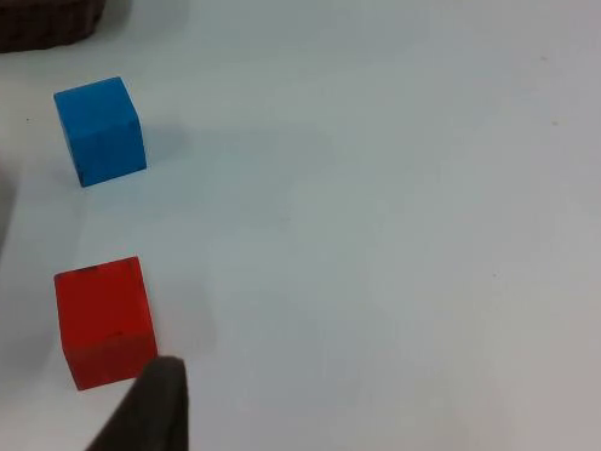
> How wide is the blue cube @ column 98, row 130 where the fingers would close on it? [cm]
Approximately 4.9 cm
> Say which is more distant from the camera: the red cube @ column 107, row 319 or the blue cube @ column 98, row 130.
The blue cube
